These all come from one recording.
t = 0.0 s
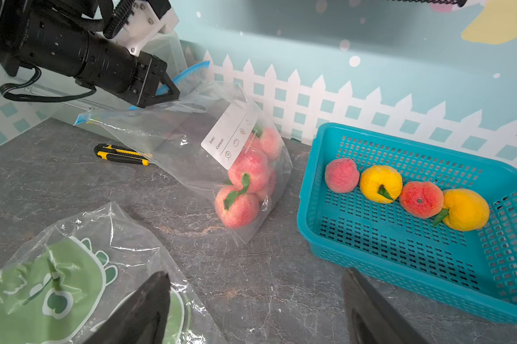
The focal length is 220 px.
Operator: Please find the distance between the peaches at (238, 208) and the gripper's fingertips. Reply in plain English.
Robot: Around 28 cm, I'd say.
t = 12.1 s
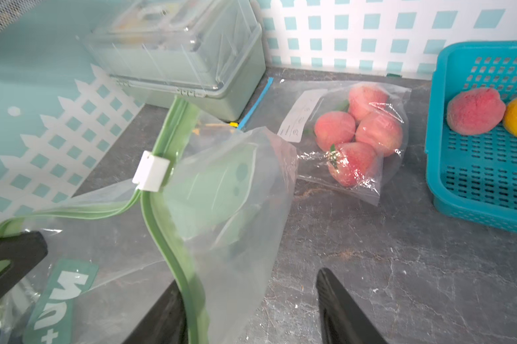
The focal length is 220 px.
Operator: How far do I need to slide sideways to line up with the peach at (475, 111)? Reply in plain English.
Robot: Around 33 cm to the right.
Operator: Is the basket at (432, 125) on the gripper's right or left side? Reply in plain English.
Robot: Right!
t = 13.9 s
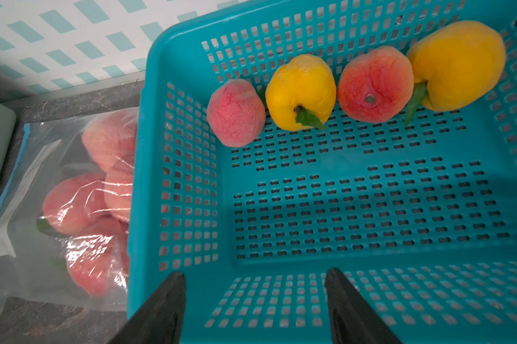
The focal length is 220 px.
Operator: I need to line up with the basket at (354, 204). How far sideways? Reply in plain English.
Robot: From here, 10 cm to the right.
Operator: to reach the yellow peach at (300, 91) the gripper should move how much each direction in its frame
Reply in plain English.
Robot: The move is 4 cm to the right, 5 cm up and 16 cm forward.
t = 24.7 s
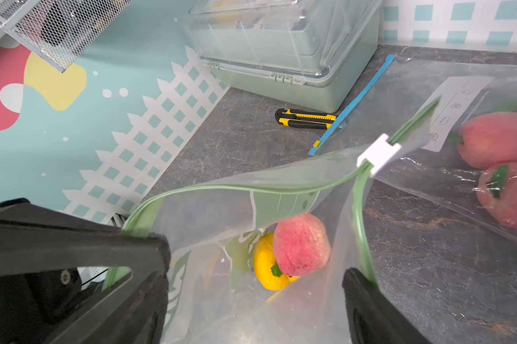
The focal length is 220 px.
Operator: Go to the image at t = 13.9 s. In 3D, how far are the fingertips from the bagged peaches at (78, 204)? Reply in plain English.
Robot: roughly 26 cm
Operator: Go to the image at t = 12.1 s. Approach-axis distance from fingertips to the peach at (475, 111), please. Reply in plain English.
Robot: About 27 cm.
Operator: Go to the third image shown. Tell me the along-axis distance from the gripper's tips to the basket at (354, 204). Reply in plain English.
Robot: 13 cm or so.
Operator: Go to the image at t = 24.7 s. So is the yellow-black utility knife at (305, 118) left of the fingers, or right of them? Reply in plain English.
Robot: I'd say right.
